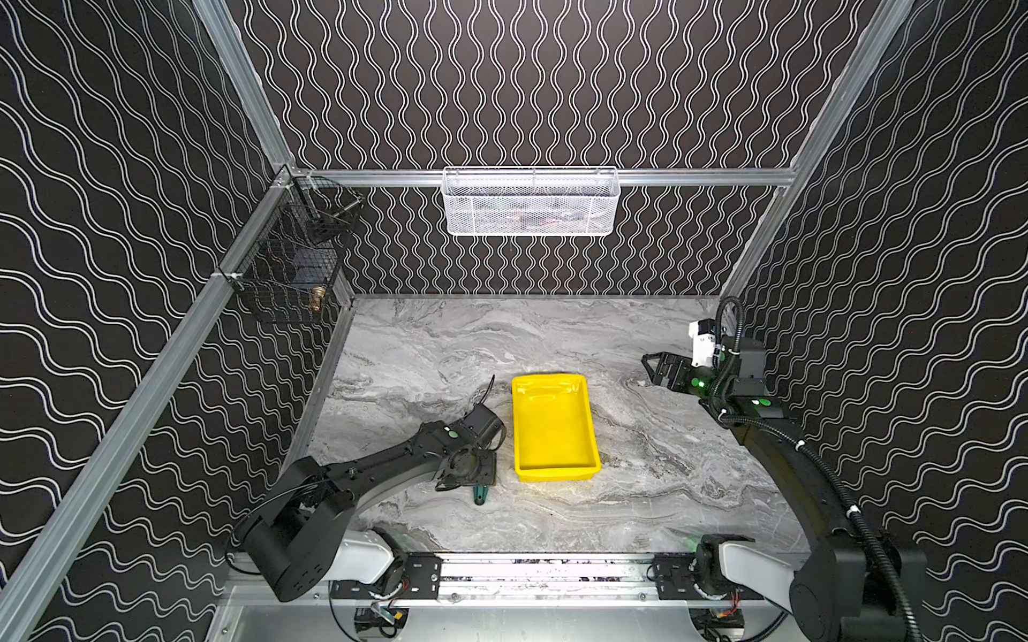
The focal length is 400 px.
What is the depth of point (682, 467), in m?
0.900
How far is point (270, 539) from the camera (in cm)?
43.7
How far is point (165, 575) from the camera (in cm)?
61.7
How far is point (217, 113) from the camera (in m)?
0.746
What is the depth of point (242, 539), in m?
0.446
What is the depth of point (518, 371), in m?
1.068
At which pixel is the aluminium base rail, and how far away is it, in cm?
(464, 579), 76.7 cm
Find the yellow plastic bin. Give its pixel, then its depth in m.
(554, 430), 0.935 m
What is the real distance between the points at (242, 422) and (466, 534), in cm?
50.6
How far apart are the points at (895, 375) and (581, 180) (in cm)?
70.7
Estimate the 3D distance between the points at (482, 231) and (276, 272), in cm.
49.8
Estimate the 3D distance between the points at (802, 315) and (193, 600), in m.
1.332
